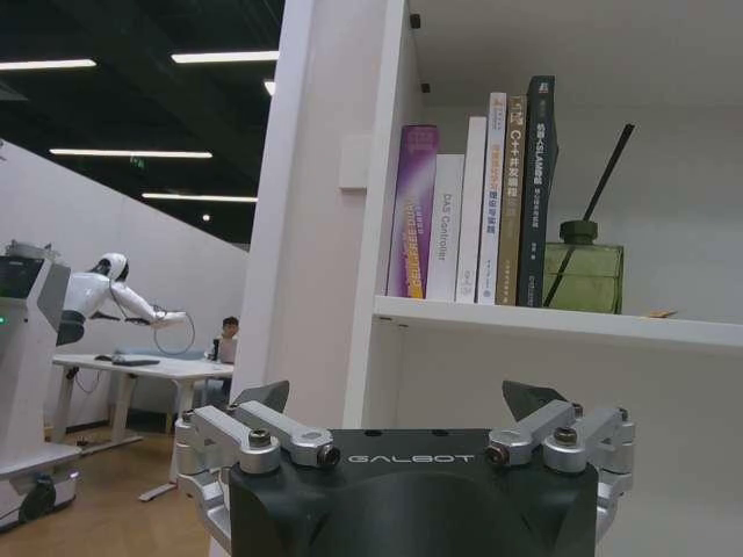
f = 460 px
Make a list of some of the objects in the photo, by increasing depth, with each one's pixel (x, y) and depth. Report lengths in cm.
- brown book: [506, 288]; 46.0 cm
- black book: [541, 152]; 47.2 cm
- white book: [491, 203]; 47.5 cm
- white book: [474, 171]; 48.3 cm
- white book: [446, 216]; 48.8 cm
- green glass bottle: [592, 274]; 50.3 cm
- purple book: [419, 144]; 50.5 cm
- black stick: [628, 129]; 53.7 cm
- white desk: [185, 374]; 287.4 cm

